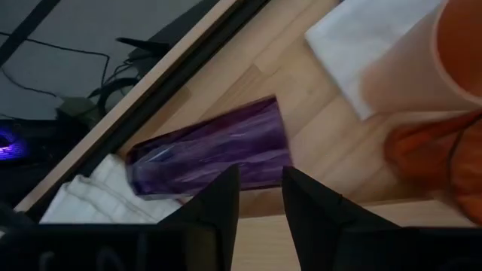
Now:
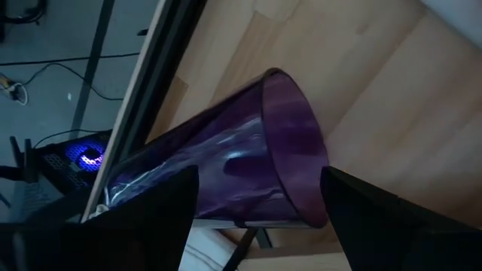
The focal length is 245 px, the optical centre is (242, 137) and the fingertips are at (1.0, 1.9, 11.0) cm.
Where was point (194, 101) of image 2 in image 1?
[194, 107]
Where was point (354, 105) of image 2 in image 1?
[299, 133]
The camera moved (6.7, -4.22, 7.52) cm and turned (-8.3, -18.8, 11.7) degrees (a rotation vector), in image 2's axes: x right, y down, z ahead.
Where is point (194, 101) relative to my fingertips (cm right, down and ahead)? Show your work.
In image 1: (194, 107)
Lens distortion: small
Without the rotation = (194, 107) rotated by (8.3, 18.8, -11.7) degrees = (266, 73)
Disparity in x = 266 - 194 = 72 px
Pixels from centre = 266 - 242 = 24 px
Depth = (focal length * move right - pixels from centre * move ahead) / disparity = (245 * 6.7 - 24 * 7.52) / 72 = (1641.5 - 180.48) / 72 = 1461.02 / 72 = 20.3 cm
Right of the camera = (x - centre x) * depth / focal length = (194 - 242) * 20.3 / 245 = -4.0 cm
Down from the camera = (y - centre y) * depth / focal length = (101 - 137) * 20.3 / 245 = -3.0 cm
From the fingertips = (right, down, depth) - fingertips = (-4.0, -3.0, 20.3) - (1.0, 1.9, 11.0) = (-5.0, -4.9, 9.3) cm
Is that point where the fingertips would close? no
